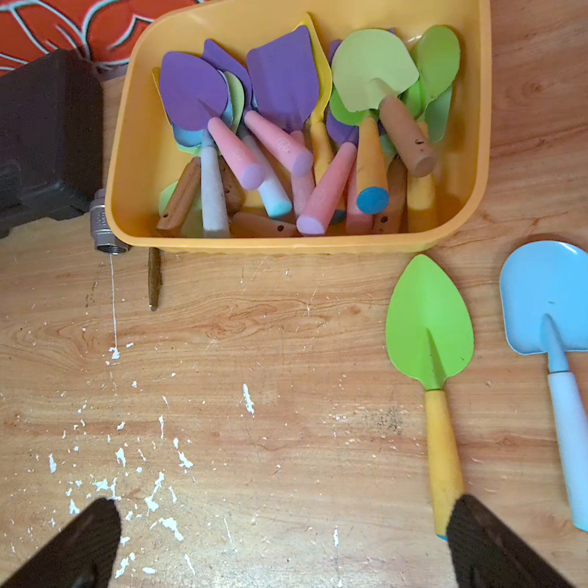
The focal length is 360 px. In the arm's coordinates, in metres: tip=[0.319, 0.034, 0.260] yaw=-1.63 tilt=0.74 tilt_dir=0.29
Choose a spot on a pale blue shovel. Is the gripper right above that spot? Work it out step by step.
Pale blue shovel: pixel (553, 287)
Going straight down, the gripper lands at: (367, 435)
Error right in the image: about 0.154 m
Error up in the image: about 0.113 m
Image right, in the arm's axes = (cos(yaw), sin(yaw)) = (cos(-1.63), sin(-1.63)) = (-0.059, -0.998)
Image up, in the arm's axes = (-sin(yaw), cos(yaw)) = (0.998, -0.059)
Move = error right * image right + error up * image up = 0.154 * (-0.059, -0.998) + 0.113 * (0.998, -0.059) = (0.104, -0.160) m
Goal = tip + move = (0.319, 0.034) + (0.104, -0.160) = (0.423, -0.126) m
Length of the move = sqrt(0.104^2 + (-0.160)^2) = 0.191 m
Lined up (within 0.02 m)? 0.191 >= 0.02, so no
